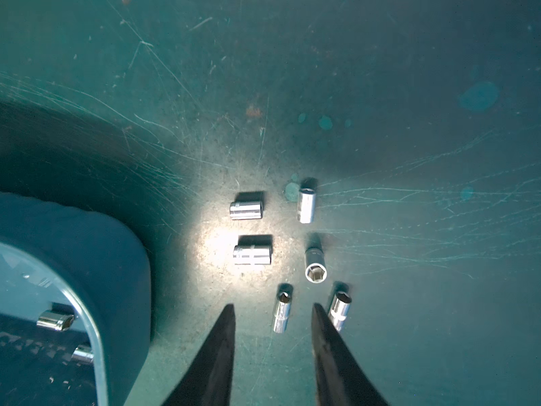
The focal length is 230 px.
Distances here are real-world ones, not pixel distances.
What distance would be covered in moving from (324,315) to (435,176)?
112 millimetres

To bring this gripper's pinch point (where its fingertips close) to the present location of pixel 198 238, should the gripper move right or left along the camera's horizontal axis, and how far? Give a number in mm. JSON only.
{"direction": "left", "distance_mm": 57}

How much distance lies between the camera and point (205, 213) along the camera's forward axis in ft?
0.532

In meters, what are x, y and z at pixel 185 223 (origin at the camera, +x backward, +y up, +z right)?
(-0.165, -0.014, -0.062)

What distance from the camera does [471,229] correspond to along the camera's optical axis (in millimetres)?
152

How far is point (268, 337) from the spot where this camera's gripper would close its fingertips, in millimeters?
109

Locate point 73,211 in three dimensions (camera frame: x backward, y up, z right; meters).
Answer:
(-0.149, -0.005, -0.131)

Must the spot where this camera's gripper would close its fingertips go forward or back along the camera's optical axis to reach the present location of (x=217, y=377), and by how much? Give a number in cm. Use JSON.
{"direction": "back", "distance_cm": 2.1}

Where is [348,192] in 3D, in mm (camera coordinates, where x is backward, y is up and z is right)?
(-150, 7, 51)

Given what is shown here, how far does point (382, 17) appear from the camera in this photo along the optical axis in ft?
0.400

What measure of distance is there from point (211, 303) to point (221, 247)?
49 millimetres

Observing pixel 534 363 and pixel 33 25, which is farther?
pixel 534 363

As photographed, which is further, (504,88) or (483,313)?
(483,313)

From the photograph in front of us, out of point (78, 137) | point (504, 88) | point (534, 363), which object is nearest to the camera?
point (504, 88)

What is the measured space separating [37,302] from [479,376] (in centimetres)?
36.8

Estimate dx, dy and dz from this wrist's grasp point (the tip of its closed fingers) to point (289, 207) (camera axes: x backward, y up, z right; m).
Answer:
(-0.061, 0.046, 0.010)

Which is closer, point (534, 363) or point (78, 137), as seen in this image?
point (78, 137)

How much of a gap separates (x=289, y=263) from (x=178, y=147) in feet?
0.358

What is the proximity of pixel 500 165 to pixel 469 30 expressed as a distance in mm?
75

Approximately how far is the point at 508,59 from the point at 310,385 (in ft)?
0.825

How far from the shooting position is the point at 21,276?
18.8 cm

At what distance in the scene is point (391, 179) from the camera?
0.479 ft

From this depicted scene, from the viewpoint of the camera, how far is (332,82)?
13.3 centimetres

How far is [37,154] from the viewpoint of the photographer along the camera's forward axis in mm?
158

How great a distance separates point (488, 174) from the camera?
0.463 feet

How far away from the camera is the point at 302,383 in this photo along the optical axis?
0.661 feet

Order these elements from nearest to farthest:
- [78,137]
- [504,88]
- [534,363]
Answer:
[504,88]
[78,137]
[534,363]
